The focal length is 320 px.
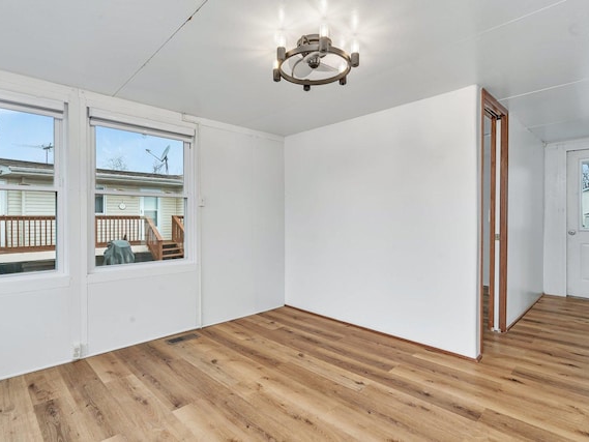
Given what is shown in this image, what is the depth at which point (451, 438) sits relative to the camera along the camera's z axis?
1.87 meters

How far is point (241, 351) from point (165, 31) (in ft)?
8.88

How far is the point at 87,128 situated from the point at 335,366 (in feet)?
10.2

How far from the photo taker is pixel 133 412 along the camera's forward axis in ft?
6.96

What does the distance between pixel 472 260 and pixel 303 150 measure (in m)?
2.51

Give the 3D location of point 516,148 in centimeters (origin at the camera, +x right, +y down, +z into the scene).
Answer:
(259, -85, 375)

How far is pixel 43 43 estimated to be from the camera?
84.6 inches

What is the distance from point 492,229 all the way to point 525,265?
128 centimetres

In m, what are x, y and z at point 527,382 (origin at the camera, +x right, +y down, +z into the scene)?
(1.79, 1.24, 2.47)

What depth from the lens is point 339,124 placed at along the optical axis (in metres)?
3.93

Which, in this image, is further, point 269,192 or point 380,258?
point 269,192

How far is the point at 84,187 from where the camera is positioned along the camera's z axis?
9.60 feet

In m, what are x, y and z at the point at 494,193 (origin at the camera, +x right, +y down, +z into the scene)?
(2.09, -0.29, 3.35)

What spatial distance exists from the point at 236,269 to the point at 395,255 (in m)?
1.97

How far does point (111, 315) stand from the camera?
10.1 feet

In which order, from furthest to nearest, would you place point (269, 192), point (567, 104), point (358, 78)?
1. point (269, 192)
2. point (567, 104)
3. point (358, 78)

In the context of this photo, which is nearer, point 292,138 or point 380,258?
point 380,258

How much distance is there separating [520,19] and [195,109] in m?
2.88

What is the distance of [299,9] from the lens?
1797 mm

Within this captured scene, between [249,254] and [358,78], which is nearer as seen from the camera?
[358,78]

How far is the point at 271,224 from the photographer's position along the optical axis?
14.8 ft

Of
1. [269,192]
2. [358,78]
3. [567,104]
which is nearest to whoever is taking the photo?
[358,78]

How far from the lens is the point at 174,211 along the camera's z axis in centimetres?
364
